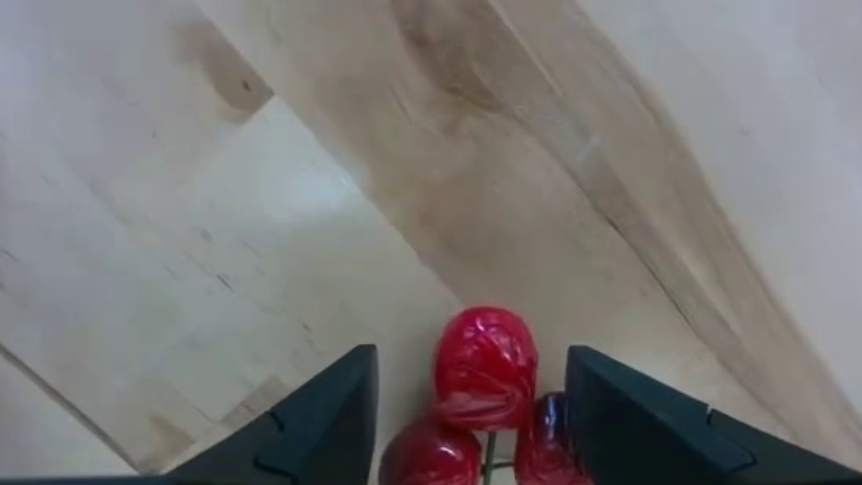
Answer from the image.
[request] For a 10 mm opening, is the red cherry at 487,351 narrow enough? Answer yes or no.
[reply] no
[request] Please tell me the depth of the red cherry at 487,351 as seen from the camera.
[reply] approx. 108 mm
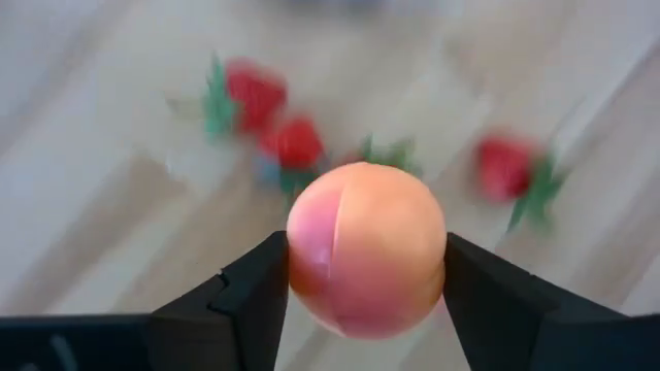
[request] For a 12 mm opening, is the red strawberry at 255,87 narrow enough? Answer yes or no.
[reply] no
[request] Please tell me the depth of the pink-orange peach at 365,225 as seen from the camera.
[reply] approx. 96 mm
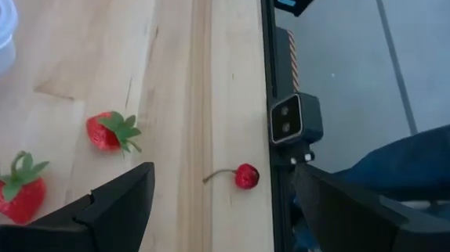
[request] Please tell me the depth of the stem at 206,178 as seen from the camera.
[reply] approx. 252 mm
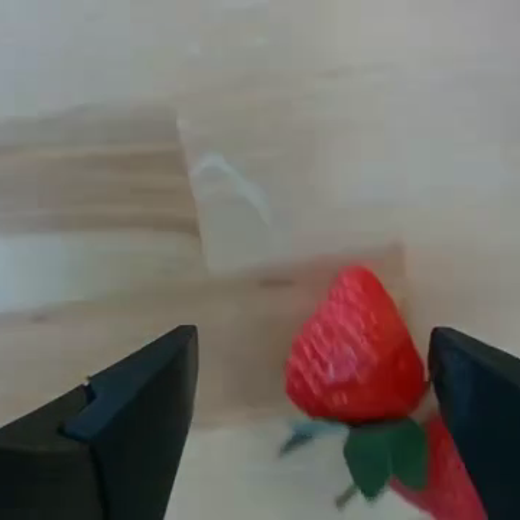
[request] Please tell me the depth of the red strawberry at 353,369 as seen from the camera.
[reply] approx. 105 mm
